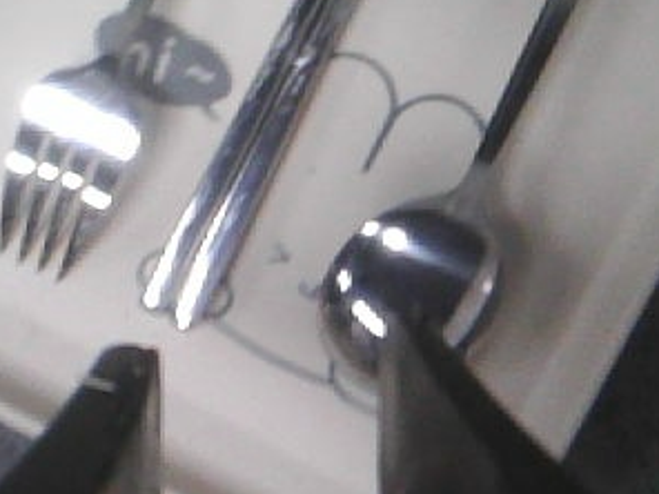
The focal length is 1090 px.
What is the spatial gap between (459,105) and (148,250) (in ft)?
0.250

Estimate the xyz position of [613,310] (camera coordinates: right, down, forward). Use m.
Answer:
(0.060, 0.013, 0.242)

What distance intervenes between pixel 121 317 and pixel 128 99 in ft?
0.161

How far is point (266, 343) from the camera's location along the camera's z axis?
9.75 inches

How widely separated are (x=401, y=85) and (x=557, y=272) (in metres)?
0.053

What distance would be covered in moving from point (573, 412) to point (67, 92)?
0.128 meters

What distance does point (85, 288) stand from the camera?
0.806ft

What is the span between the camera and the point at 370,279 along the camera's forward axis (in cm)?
23.7

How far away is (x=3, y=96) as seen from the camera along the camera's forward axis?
0.785ft

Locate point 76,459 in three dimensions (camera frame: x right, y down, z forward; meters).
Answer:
(-0.020, 0.017, 0.089)

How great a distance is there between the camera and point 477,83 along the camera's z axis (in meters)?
0.240

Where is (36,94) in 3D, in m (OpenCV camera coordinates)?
(-0.064, -0.033, 0.235)

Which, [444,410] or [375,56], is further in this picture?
[375,56]

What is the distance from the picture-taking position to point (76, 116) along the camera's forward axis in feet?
0.772

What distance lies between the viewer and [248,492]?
251 millimetres

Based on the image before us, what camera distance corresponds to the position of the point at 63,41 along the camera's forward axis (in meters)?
0.237

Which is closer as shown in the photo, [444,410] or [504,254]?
[444,410]

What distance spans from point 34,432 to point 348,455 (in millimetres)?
70

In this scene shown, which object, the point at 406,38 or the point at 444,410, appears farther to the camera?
the point at 406,38

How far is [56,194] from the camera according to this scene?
24.0 cm

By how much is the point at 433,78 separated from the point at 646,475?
9.8 cm
